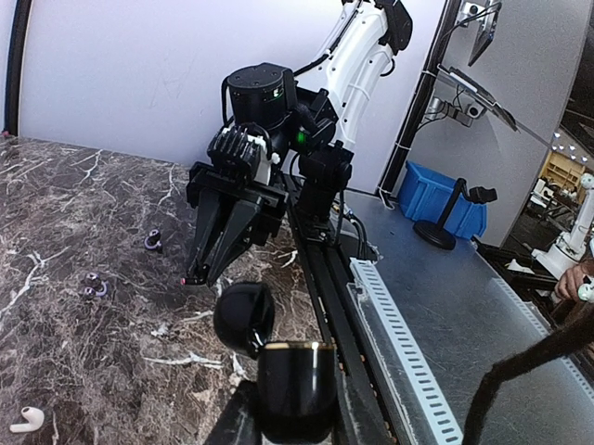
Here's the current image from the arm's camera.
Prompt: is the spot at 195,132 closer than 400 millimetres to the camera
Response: no

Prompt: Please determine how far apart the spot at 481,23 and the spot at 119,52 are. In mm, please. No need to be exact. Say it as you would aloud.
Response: nine hundred twelve millimetres

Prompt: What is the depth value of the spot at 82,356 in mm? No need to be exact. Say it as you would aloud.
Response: two hundred eighteen millimetres

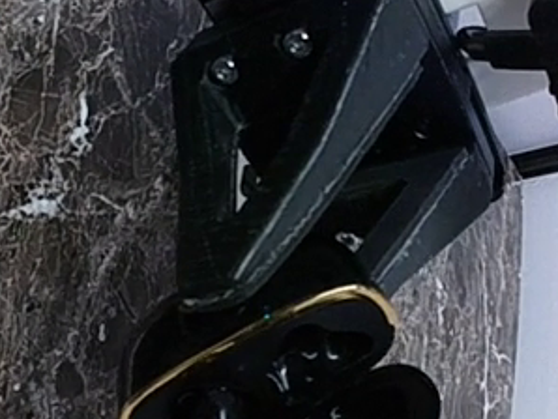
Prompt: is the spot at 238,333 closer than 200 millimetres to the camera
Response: yes

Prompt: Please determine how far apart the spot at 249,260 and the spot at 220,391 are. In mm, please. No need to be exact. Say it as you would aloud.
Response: twenty-three millimetres

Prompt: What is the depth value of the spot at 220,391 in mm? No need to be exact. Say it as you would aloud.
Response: one hundred six millimetres

